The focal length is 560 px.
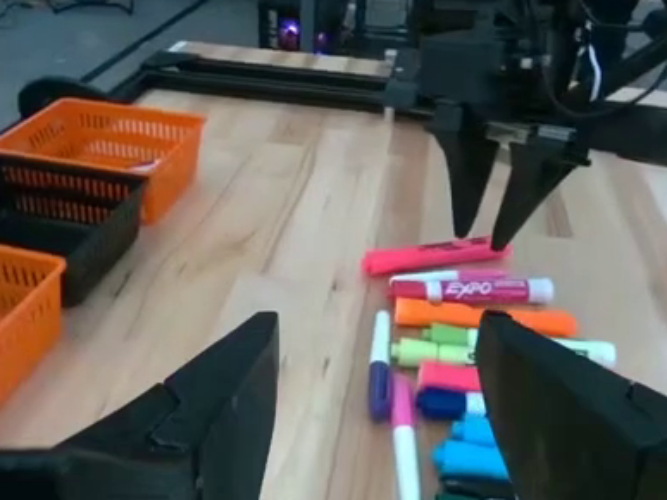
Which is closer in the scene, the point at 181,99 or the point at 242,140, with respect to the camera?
the point at 242,140

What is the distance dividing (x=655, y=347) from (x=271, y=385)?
37.2 centimetres

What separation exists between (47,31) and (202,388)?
4.22 metres

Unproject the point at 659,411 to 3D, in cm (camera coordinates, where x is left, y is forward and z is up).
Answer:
(-4.0, 6.8, -2.0)

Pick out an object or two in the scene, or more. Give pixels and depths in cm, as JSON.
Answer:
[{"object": "pink marker", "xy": [431, 256], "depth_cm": 43.4}]

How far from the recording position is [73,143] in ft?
1.79

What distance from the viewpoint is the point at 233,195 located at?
20.31 inches

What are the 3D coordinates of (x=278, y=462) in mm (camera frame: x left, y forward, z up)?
(30, 303, -115)

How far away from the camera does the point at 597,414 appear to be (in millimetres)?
68

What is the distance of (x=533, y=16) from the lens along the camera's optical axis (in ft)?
1.01

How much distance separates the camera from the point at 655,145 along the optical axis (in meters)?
0.28

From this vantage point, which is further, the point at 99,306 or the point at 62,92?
the point at 62,92

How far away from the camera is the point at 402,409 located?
31.9 cm

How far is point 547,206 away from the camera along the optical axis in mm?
524

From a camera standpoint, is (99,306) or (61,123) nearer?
(99,306)

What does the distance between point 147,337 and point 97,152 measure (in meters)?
0.27

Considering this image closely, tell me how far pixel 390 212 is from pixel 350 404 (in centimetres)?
21.3

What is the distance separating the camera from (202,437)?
0.06 m
